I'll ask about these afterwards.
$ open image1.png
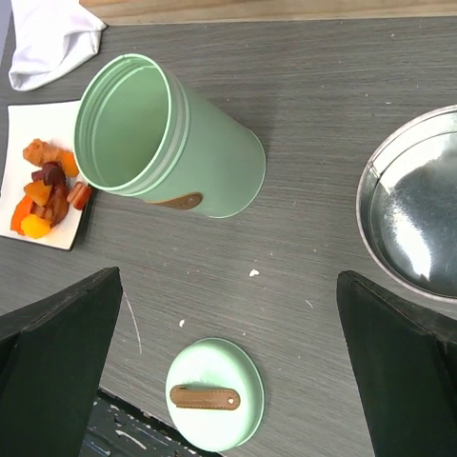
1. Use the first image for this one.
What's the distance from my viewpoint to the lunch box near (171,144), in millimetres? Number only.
264
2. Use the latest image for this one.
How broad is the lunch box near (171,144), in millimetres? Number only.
95
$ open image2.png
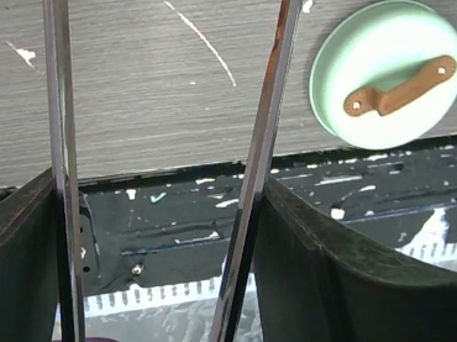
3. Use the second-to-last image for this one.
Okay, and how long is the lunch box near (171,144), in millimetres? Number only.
184
